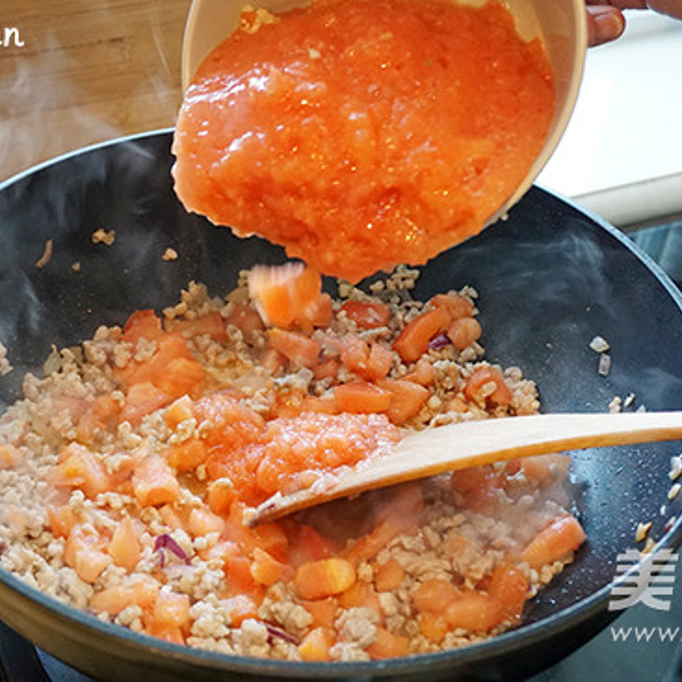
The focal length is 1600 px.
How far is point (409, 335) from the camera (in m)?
0.530
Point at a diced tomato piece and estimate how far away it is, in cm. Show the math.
Location: (288, 294)
Edges: (248, 277), (329, 313)
Size in pixels = sqrt((329 - 248)^2 + (313 - 277)^2) = 89 px
True size: about 2.8 cm
Depth = focal length * true size / size in pixels = 1600 * 2.8 / 89 = 50.3 cm
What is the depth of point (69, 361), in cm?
51.4
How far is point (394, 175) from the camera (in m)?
0.420
